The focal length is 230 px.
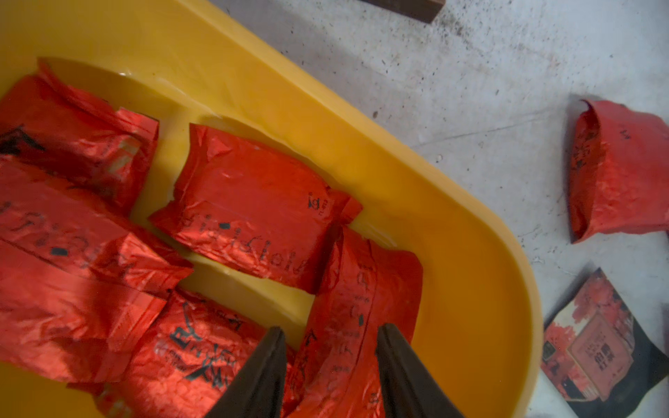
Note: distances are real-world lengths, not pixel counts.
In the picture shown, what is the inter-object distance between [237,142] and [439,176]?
0.307 ft

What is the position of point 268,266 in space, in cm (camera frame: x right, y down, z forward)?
(-2.9, 2.7, 11.0)

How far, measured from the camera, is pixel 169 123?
0.126 m

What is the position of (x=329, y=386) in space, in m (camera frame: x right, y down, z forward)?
(-0.001, 0.073, 0.100)

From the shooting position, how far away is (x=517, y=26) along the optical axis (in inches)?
6.68

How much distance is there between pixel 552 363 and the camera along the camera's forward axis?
0.162 meters

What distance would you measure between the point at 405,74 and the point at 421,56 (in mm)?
17

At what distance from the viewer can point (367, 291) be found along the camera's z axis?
0.361ft

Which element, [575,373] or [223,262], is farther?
[575,373]

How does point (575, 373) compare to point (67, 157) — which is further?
point (575, 373)

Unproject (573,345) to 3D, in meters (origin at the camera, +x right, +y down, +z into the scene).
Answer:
(0.170, 0.092, 0.163)

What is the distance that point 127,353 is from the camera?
96 mm

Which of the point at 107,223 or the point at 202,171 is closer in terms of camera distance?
the point at 107,223

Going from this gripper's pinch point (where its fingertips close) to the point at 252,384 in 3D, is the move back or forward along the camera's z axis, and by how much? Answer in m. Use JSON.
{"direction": "back", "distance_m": 0.029}

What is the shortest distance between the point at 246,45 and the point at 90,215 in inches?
3.17

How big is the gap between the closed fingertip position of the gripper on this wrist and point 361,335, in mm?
17

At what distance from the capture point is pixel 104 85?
117mm

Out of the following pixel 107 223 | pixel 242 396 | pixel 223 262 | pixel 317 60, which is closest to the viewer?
pixel 242 396

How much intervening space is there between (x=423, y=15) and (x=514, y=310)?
0.540 ft

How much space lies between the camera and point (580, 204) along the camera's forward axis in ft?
0.535

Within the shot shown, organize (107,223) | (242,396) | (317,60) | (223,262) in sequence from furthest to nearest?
(317,60), (223,262), (107,223), (242,396)

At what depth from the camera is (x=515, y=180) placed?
0.165 m

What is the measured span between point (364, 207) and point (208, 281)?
93 mm

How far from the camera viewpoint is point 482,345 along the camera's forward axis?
107mm

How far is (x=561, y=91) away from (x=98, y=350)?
0.304 meters

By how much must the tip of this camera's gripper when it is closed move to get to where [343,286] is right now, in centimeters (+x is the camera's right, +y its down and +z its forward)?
(0.5, -1.6, 1.2)

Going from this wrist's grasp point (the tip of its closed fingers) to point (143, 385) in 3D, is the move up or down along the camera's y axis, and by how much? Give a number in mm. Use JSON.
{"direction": "down", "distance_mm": 21}
